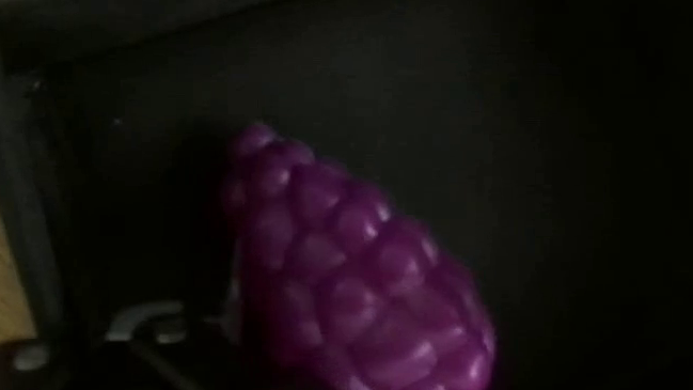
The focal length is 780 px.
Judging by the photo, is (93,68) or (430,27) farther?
(430,27)

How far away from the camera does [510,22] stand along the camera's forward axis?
0.213m

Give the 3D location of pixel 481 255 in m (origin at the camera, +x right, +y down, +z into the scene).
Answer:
(0.036, 0.016, 0.210)

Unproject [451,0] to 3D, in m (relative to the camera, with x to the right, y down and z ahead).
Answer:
(0.028, -0.052, 0.208)

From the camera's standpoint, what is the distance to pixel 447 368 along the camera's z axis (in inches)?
5.52

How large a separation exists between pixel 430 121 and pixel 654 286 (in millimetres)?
81

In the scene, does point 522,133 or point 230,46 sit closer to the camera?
point 230,46

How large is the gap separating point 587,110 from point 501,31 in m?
0.033

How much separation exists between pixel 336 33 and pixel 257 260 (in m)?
0.074

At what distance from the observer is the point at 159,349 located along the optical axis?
0.110m

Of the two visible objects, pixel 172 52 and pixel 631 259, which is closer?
pixel 172 52

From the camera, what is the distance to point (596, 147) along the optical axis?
0.221 metres

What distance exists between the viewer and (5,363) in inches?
4.07

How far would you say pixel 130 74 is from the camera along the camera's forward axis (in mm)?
180

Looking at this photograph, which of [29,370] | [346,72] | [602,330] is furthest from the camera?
[602,330]

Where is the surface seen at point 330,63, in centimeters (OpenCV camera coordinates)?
(-0.4, -3.3, 19.7)

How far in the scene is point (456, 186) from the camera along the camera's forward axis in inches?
8.20

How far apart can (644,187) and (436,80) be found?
0.225ft

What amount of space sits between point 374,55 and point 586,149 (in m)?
0.067

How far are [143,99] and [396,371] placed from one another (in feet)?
0.291

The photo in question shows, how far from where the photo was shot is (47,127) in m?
0.170

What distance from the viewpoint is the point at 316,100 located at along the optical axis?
0.196 metres

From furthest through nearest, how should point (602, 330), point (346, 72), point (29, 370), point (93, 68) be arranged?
1. point (602, 330)
2. point (346, 72)
3. point (93, 68)
4. point (29, 370)
